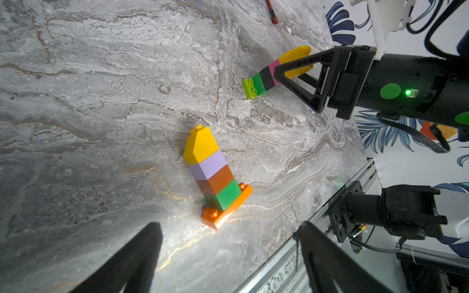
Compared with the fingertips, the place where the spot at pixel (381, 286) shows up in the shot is lower.
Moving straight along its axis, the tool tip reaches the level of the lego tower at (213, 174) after 85 mm.
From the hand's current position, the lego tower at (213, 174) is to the left.
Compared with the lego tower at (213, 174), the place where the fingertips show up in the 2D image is lower.
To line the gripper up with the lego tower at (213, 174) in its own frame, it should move 20 mm left and 29 mm down.
